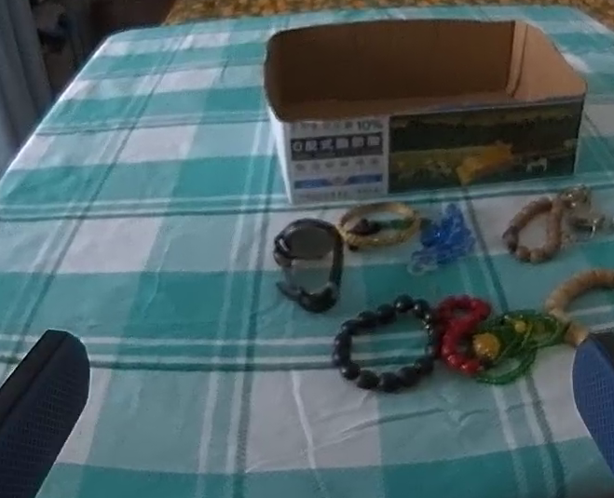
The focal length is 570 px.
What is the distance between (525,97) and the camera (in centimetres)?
60.1

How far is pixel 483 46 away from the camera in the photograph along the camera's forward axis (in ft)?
1.98

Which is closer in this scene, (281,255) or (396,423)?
(396,423)

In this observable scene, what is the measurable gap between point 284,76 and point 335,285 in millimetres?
316

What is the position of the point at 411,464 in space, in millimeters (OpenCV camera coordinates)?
(55, 118, 295)

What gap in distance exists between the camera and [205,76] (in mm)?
734

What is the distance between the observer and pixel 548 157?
481 millimetres

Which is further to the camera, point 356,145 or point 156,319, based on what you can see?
point 356,145

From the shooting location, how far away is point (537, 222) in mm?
449

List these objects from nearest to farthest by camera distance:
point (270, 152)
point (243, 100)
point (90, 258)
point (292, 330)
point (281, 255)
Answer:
point (292, 330), point (281, 255), point (90, 258), point (270, 152), point (243, 100)

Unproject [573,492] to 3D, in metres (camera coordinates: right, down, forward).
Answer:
(0.142, 0.138, 0.270)

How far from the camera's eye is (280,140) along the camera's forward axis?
0.46 meters

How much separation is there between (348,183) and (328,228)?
0.09 metres

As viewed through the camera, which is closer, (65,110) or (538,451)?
(538,451)

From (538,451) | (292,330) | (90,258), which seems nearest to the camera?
(538,451)

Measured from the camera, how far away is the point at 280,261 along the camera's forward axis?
408 mm

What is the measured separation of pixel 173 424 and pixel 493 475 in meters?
0.18

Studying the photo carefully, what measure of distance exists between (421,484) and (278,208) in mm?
276

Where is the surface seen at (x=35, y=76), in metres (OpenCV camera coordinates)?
(-1.035, -0.621, 1.936)

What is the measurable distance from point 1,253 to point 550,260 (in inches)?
17.92

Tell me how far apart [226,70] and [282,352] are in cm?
49.6

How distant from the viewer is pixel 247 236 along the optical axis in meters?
0.46

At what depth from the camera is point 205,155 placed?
0.57m
